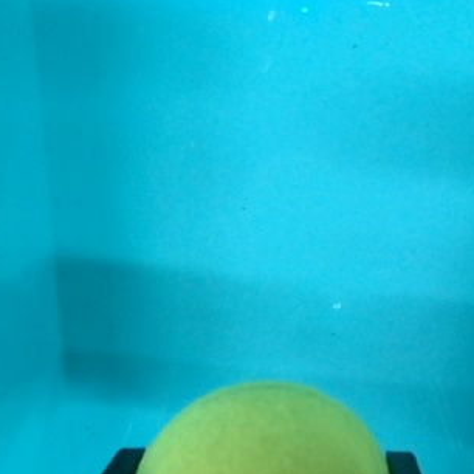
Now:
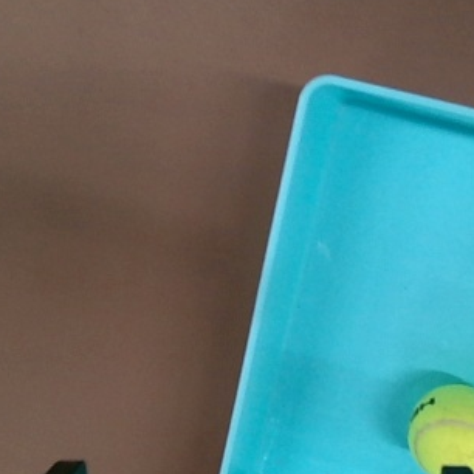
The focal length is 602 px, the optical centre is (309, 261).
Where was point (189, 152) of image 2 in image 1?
out of view
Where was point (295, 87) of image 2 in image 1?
out of view
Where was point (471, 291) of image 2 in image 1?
[366, 199]
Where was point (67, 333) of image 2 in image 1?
out of view
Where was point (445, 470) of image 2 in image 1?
on the gripper
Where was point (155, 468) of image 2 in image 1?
out of view
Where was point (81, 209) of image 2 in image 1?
out of view
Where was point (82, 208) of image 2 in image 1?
out of view
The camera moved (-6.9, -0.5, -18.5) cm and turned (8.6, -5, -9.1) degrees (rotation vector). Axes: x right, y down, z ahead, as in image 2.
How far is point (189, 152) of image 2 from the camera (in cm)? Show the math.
In image 1: out of view, so can't triangulate
Estimated depth ≈ 40.4 cm
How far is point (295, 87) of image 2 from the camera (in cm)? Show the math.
In image 1: out of view, so can't triangulate
Estimated depth ≈ 38.3 cm
